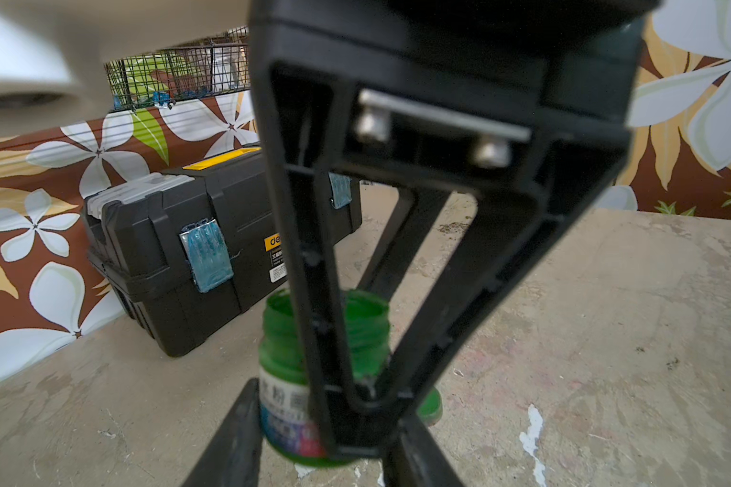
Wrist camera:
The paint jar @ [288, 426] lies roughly 2.6 cm from the fingertips.
